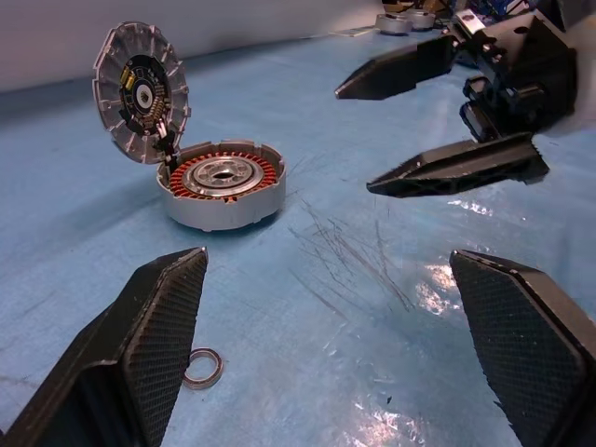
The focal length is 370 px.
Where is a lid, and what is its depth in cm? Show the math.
Location: (140, 83)
Edge pixels: (123, 24), (159, 161)
Apparent span = √((159 − 123)² + (161 − 24)²) = 142 px
Physical span ≈ 9.3 cm
Distance from the camera = focal length × physical span ÷ apparent span = 370 × 9.3 ÷ 142 = 24.2 cm
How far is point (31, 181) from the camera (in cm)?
31.4
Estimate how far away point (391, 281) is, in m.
0.229
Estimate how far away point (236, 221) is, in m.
0.250
